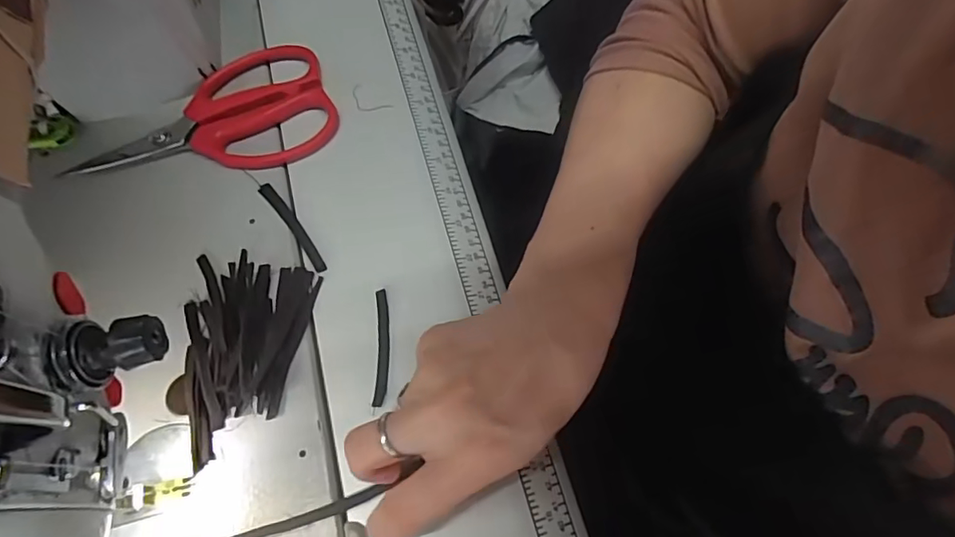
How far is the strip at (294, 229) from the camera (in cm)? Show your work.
Edge pixels: (263, 184), (325, 270)
True size ≈ 6.7 cm
Size in pixels = √((325 - 263)² + (270 - 184)²) = 106 px
Focal length ≈ 520 px
Depth = focal length × true size / size in pixels = 520 × 6.7 / 106 = 32.9 cm
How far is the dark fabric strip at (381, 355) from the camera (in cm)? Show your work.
Edge pixels: (383, 289), (379, 407)
True size ≈ 6.8 cm
Size in pixels = √((383 - 379)² + (407 - 289)²) = 118 px
Depth = focal length × true size / size in pixels = 520 × 6.8 / 118 = 30.0 cm
